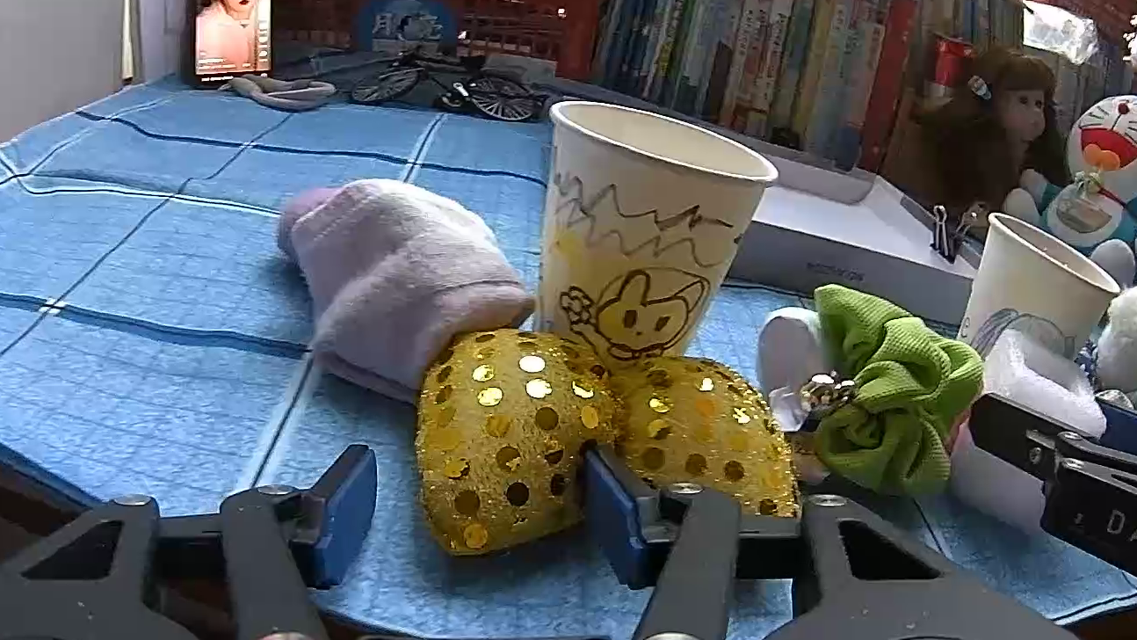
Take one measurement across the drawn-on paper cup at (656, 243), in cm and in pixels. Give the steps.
Physical size ≈ 6.2 cm
Endpoints: (549, 186), (722, 279)
Size in pixels = √((722 - 549)² + (279 - 186)²) = 196 px
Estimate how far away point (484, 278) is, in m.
0.201
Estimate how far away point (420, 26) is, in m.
0.613
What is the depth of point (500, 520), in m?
0.144
